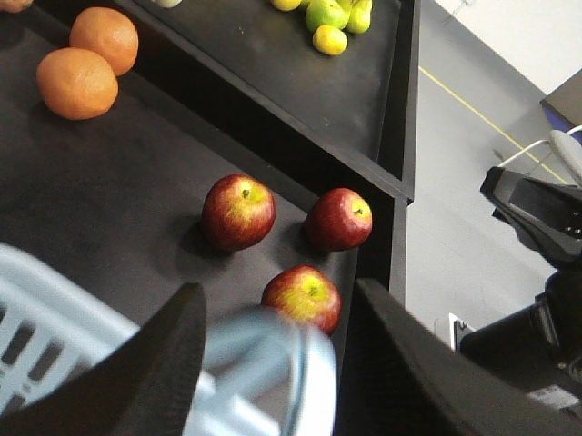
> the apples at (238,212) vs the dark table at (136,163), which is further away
Of the apples at (238,212) and the dark table at (136,163), the one sitting further away is the dark table.
